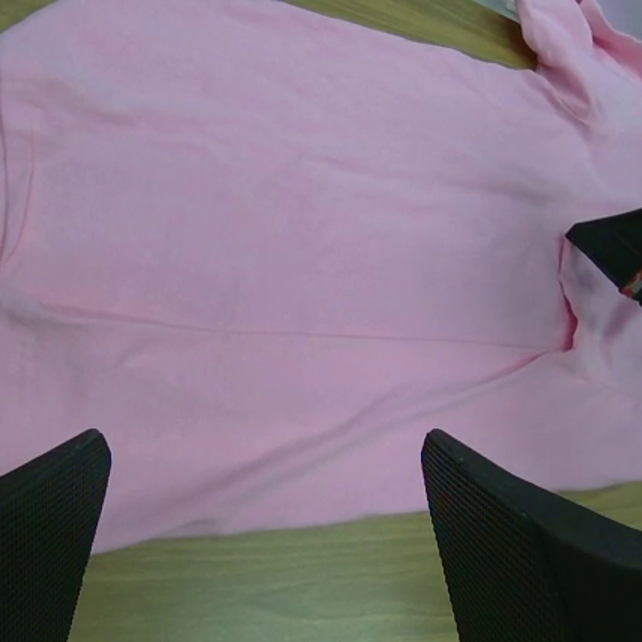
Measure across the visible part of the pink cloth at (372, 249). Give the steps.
Actual span ~ 33.8 cm
Edges: (372, 30), (372, 513)
Span in the image = 513 - 30 = 483 px
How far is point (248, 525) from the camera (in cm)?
33.3
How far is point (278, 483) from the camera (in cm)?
34.5
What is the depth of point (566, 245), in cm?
47.7
